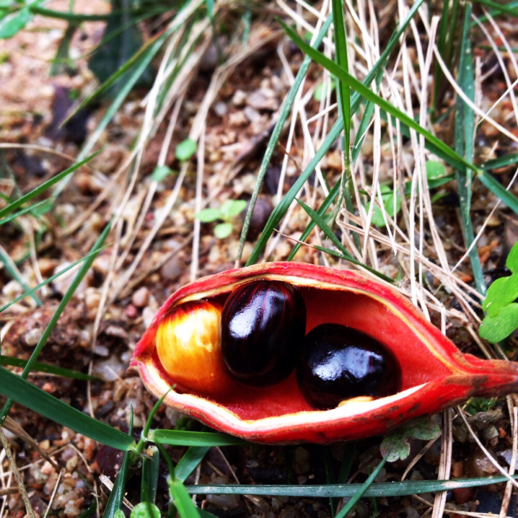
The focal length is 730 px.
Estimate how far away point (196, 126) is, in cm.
19.2
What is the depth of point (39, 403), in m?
0.125
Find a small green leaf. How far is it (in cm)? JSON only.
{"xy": [386, 206], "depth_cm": 15.6}
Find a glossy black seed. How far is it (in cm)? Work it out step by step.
Location: (262, 332)
Endpoints: (252, 386), (273, 281)
Apparent size = √((273 - 252)² + (386 - 281)²) = 107 px
Actual size ≈ 1.9 cm
Depth = focal length × actual size / apparent size = 730 × 1.9 / 107 = 13.0 cm
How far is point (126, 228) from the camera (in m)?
0.186
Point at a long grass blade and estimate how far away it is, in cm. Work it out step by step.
Location: (277, 134)
Endpoints: (238, 256), (329, 18)
Apparent size = √((329 - 238)² + (256 - 18)²) = 255 px
Actual size ≈ 5.5 cm
Depth = focal length × actual size / apparent size = 730 × 5.5 / 255 = 15.7 cm
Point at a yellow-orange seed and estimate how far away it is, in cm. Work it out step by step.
Location: (193, 347)
Endpoints: (184, 303), (203, 391)
Apparent size = √((203 - 184)² + (391 - 303)²) = 90 px
Actual size ≈ 1.7 cm
Depth = focal length × actual size / apparent size = 730 × 1.7 / 90 = 13.8 cm
